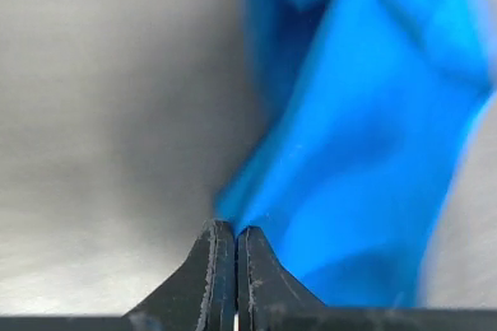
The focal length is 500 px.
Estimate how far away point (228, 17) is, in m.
0.305
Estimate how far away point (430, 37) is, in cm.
28.7
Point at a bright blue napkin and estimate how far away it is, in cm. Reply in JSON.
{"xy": [377, 47], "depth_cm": 27.9}
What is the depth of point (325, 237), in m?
0.292
